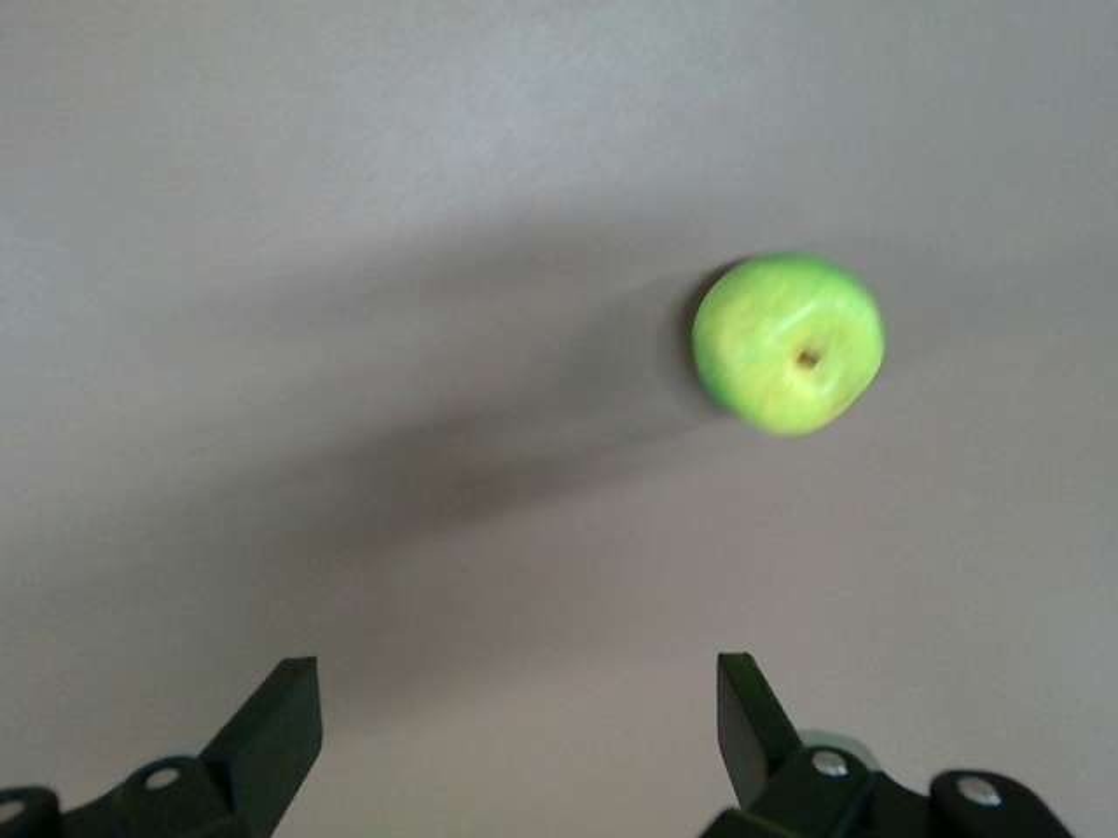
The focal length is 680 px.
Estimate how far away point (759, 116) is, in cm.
31.8
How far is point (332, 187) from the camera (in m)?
0.316
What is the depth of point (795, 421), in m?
0.302
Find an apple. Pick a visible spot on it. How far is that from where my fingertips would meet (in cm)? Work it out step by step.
Where the fingertips would meet: at (518, 667), depth ~ 16.4 cm
Apple: at (786, 330), depth ~ 28.6 cm
Ahead = object depth - fingertip depth = 28.6 - 16.4 = 12.2 cm
Right of the fingertips ~ 10.6 cm
Down from the fingertips ~ -9.8 cm
Total distance = sqrt(ahead**2 + right**2 + down**2) = sqrt(12.2**2 + 10.6**2 + (-9.8)**2) = 18.9 cm
